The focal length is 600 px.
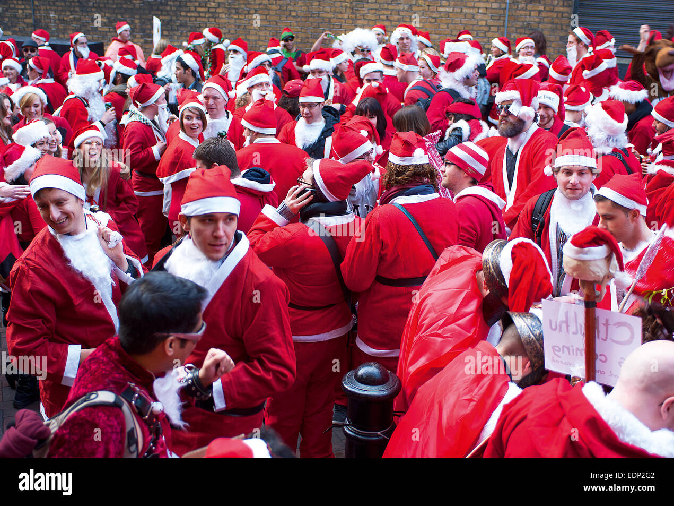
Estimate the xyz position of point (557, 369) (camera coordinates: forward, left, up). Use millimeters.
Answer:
(2151, -790, -418)

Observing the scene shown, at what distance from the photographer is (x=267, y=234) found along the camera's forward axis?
357 cm

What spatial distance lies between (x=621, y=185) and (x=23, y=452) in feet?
10.4

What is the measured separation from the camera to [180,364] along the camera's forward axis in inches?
93.3

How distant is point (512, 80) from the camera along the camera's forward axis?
644 centimetres

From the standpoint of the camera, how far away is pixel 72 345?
9.28ft

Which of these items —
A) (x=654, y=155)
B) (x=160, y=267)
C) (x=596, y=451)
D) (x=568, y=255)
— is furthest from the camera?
(x=654, y=155)

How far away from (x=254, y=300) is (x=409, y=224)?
4.53 ft

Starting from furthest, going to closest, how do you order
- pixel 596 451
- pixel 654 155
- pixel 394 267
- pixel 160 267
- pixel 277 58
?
1. pixel 277 58
2. pixel 654 155
3. pixel 394 267
4. pixel 160 267
5. pixel 596 451

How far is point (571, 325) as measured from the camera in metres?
2.08

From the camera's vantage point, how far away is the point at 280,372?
2678 millimetres

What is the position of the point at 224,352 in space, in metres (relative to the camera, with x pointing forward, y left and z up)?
(2.29, 0.43, -0.38)

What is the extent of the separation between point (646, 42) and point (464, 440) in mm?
10650

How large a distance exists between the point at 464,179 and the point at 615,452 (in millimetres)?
3226

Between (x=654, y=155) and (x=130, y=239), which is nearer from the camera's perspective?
(x=130, y=239)

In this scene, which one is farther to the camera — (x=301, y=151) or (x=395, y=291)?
(x=301, y=151)

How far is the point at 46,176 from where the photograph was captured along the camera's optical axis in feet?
9.82

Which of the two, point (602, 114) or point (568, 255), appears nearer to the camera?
point (568, 255)

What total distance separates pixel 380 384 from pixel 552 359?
952mm

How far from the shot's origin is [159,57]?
13.5 metres

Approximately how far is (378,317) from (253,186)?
144 cm

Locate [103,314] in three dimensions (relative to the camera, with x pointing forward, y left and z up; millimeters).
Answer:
(2996, 1167, -307)

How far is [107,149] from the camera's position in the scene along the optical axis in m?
7.51
